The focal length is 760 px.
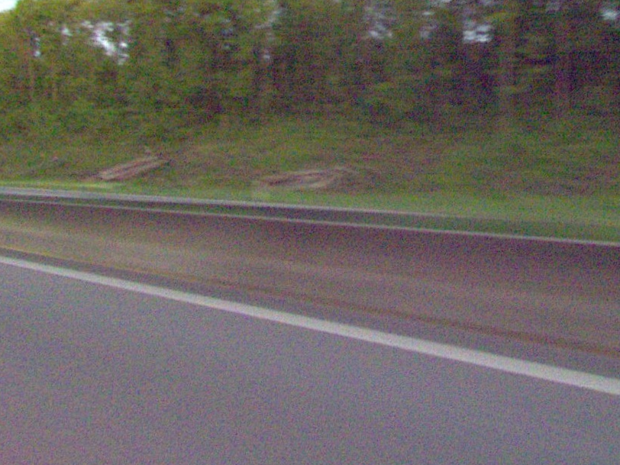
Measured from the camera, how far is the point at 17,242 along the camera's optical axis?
1401 centimetres

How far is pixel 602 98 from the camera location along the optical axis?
58.1 meters

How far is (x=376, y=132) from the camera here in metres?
78.9

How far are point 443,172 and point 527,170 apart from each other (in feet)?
25.2

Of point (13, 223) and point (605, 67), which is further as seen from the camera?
point (605, 67)

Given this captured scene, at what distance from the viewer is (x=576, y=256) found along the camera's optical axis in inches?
230

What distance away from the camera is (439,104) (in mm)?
74579

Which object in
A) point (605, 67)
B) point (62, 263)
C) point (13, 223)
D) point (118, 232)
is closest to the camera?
point (118, 232)

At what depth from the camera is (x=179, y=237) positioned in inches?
404

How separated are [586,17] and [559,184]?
22.1 meters

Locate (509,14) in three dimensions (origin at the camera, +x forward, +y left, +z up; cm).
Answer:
(6336, -1736, 1844)

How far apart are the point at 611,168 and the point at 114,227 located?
4757 cm

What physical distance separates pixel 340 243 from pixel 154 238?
3687mm

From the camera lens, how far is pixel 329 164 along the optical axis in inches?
2914

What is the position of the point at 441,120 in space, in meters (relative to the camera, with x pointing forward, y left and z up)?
(76.76, -13.58, 11.16)

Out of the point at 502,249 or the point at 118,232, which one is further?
the point at 118,232

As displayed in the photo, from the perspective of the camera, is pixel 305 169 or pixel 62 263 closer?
pixel 62 263

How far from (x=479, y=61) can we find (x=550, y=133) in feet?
40.9

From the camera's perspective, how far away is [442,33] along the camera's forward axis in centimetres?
6943

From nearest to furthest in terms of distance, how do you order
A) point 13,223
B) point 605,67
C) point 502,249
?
1. point 502,249
2. point 13,223
3. point 605,67

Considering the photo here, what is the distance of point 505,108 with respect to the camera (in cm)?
6469

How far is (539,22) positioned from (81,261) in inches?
2471

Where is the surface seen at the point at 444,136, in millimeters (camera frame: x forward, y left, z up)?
(72263, -13011, 8963)
